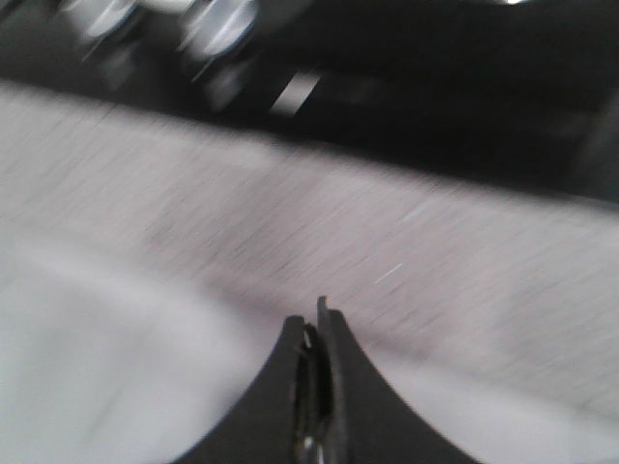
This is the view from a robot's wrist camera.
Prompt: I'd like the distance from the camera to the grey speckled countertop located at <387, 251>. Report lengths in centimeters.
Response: Its depth is about 25.3 cm.

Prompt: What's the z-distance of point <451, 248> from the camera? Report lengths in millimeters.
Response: About 249 mm.

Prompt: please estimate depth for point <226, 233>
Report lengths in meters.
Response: 0.271 m.

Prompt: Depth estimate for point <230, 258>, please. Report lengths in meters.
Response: Roughly 0.263 m from the viewpoint.

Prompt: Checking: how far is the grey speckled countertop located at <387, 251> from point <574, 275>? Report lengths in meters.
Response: It comes to 0.090 m.

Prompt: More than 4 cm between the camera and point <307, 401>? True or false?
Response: true

